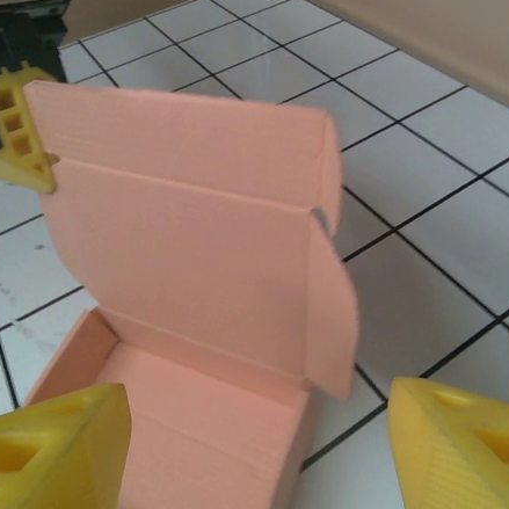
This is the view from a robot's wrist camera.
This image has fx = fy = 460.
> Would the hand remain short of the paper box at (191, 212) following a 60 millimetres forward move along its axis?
Yes
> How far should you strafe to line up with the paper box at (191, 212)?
Left by 2.7 centimetres
